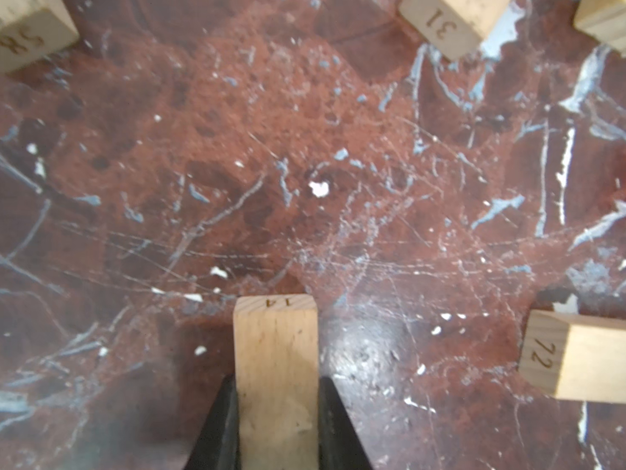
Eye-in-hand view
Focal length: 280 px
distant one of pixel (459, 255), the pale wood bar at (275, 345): pixel (459, 255)
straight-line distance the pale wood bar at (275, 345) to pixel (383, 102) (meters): 0.08
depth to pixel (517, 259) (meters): 0.11
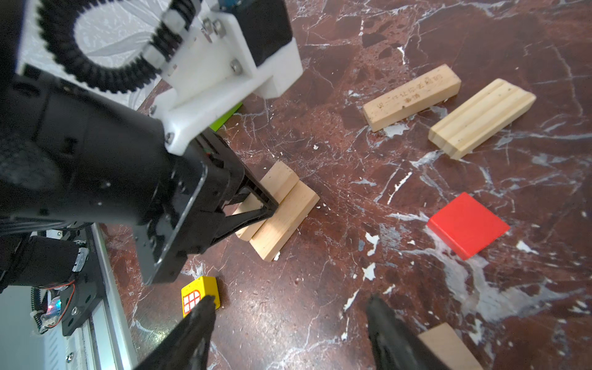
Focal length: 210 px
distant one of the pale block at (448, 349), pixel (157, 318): pixel (157, 318)
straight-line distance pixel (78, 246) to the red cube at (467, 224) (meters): 0.49
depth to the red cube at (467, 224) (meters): 0.14
